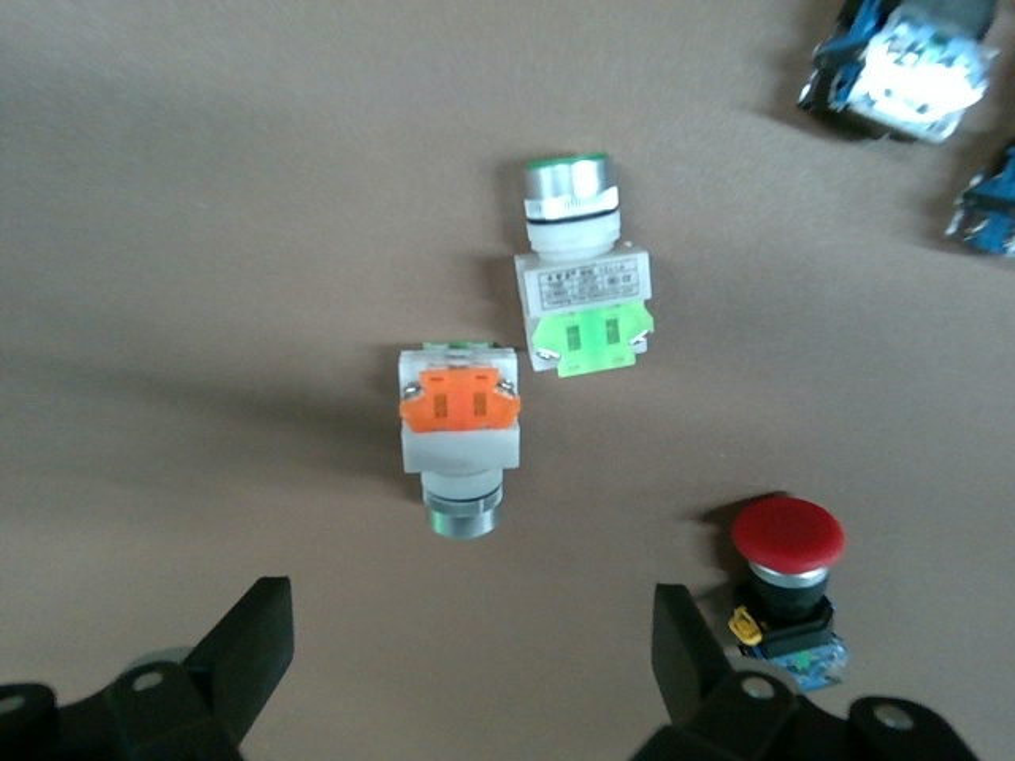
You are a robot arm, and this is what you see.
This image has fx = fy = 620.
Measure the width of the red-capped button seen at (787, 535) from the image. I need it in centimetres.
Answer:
3.8 centimetres.
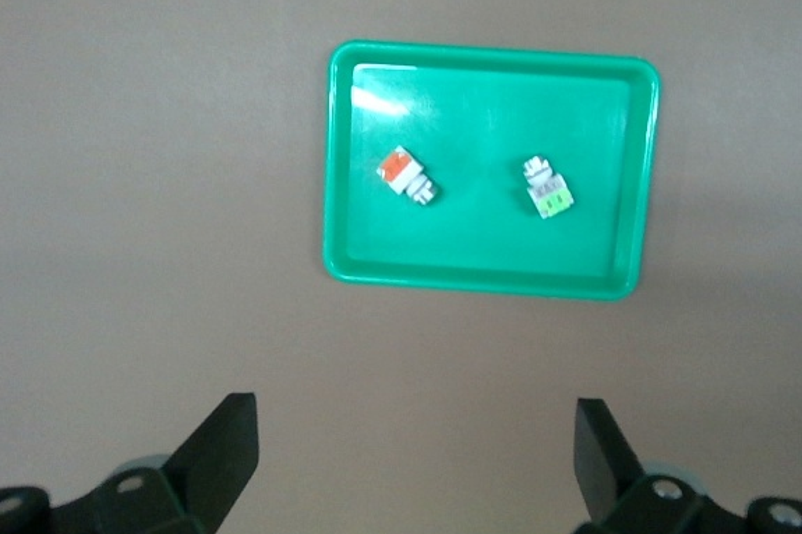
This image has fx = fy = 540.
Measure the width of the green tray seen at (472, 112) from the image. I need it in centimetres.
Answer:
33.6 centimetres.
